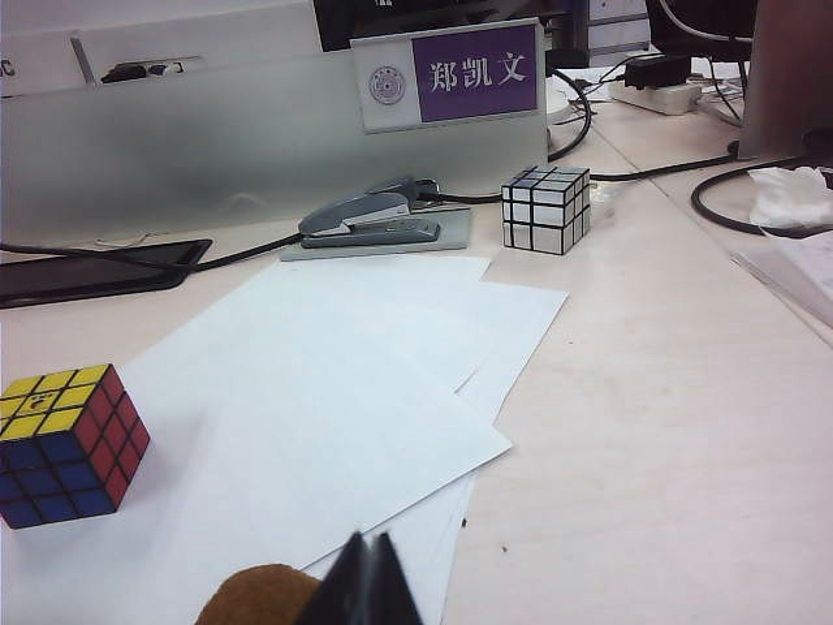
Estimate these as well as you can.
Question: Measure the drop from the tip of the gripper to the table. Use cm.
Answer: 14.9 centimetres

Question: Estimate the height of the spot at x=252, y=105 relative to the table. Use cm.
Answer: 12.2 centimetres

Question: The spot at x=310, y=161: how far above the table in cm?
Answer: 5.9 centimetres

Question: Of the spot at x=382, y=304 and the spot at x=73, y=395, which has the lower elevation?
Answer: the spot at x=382, y=304

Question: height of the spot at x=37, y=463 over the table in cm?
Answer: 4.1 centimetres

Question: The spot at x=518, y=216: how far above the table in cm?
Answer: 3.0 centimetres

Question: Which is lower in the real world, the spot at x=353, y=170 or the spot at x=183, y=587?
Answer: the spot at x=183, y=587

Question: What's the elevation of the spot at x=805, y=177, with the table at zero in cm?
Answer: 2.9 centimetres

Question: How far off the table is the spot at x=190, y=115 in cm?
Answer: 12.1 centimetres

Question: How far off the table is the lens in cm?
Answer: 22.7 centimetres

